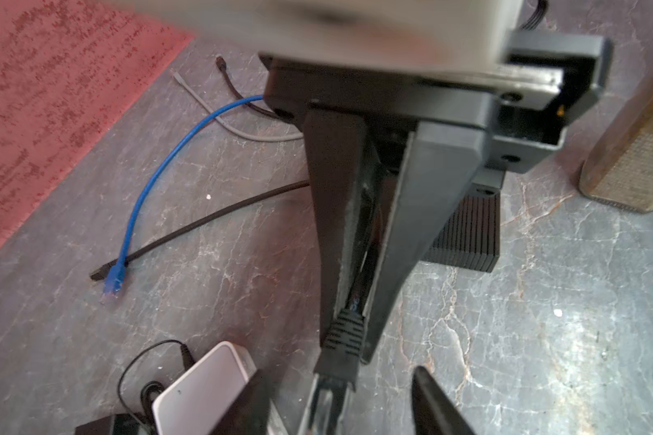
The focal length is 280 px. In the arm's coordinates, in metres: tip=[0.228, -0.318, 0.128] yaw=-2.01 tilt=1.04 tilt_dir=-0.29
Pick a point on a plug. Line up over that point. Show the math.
Plug: pixel (322, 415)
Going straight down, the gripper lands at: (338, 385)
Offset right in the image ≈ -0.002 m
Offset up in the image ≈ -0.008 m
Image right, in the arm's axes = (cos(yaw), sin(yaw)) = (cos(-2.01), sin(-2.01)) = (-0.425, -0.905)
Image up, in the arm's axes = (-sin(yaw), cos(yaw)) = (0.905, -0.425)
Move = offset right × image right + offset up × image up = -0.002 × (-0.425, -0.905) + (-0.008) × (0.905, -0.425) = (-0.006, 0.005) m
Target = tip + move = (0.228, -0.318) + (-0.006, 0.005) = (0.222, -0.313) m
Length of the move = √((-0.006)² + 0.005²) = 0.008 m
Lined up before moving (within 0.02 m)? 0.008 < 0.02, so yes
